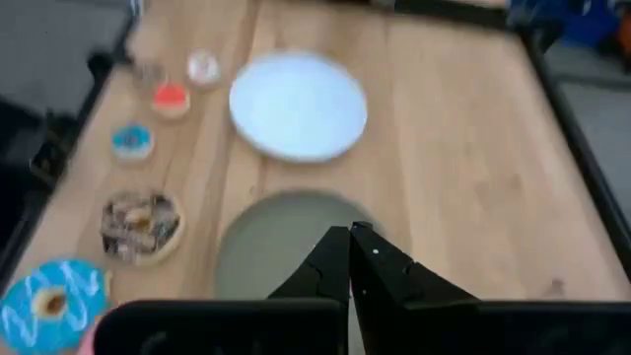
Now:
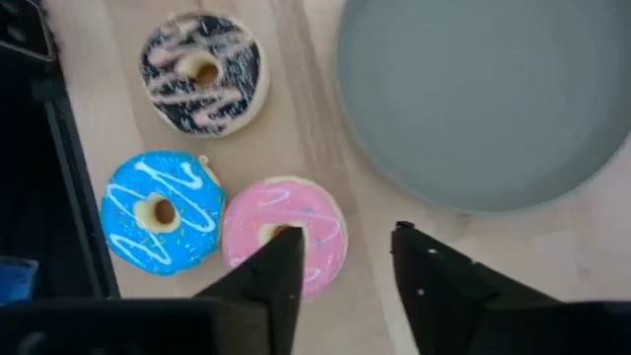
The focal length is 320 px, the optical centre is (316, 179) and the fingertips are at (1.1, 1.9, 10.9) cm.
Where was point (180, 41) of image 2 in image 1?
[137, 204]
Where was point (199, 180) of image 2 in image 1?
[97, 287]
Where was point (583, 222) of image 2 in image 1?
out of view
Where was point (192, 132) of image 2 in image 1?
[112, 256]
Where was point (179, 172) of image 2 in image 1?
[87, 277]
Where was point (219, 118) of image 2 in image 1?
[133, 252]
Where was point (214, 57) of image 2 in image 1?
[151, 218]
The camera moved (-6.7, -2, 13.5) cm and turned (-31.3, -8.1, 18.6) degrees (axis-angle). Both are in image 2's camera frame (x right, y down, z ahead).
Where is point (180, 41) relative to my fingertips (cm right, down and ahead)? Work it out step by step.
Match in image 1: (137, 204)
Lens distortion: small
Without the rotation = (137, 204) rotated by (31.3, 8.1, -18.6) degrees = (172, 77)
Shift in y = 77 − 41 = 36 px
Pixels from centre = 77 − 179 = -102 px
Depth = (focal length × move down − pixels from centre × move ahead) ÷ shift = (320 × (-2) − (-102) × 13.5) ÷ 36 = (-640 − (-1377)) ÷ 36 = 737 ÷ 36 = 20.5 cm
Right of the camera = (x − centre x) × depth ÷ focal length = (180 − 316) × 20.5 ÷ 320 = -8.7 cm
Down from the camera = (y − centre y) × depth ÷ focal length = (41 − 179) × 20.5 ÷ 320 = -8.8 cm
Offset = (right, down, depth) − fingertips = (-8.7, -8.8, 20.5) − (1.1, 1.9, 10.9) = (-9.8, -10.7, 9.6) cm
Would the fingertips close on that exact spot? no
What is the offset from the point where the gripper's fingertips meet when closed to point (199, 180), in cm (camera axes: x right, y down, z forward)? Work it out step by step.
Match in image 1: (97, 287)
Lens distortion: small, but the point shifts too little to triangulate reliably
Depth ≈ 19.5 cm
Right of the camera = (x − centre x) × depth ÷ focal length = (199 − 316) × 19.5 ÷ 320 = -7.1 cm
Down from the camera = (y − centre y) × depth ÷ focal length = (180 − 179) × 19.5 ÷ 320 = 0.1 cm
Offset = (right, down, depth) − fingertips = (-7.1, 0.1, 19.5) − (1.1, 1.9, 10.9) = (-8.2, -1.8, 8.6) cm
Would the fingertips close on that exact spot? no
